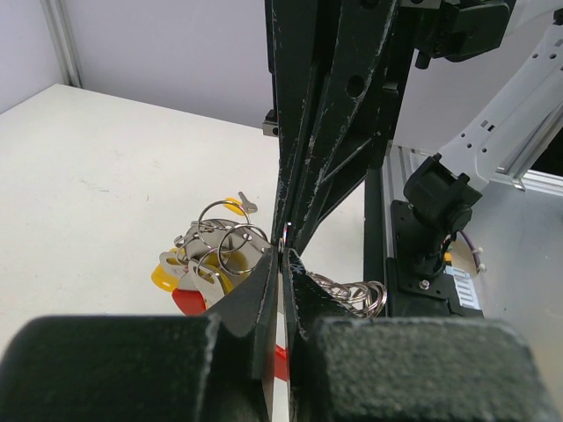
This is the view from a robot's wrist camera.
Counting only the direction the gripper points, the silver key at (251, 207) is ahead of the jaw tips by 28.4 cm.
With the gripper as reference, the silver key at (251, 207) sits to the left.
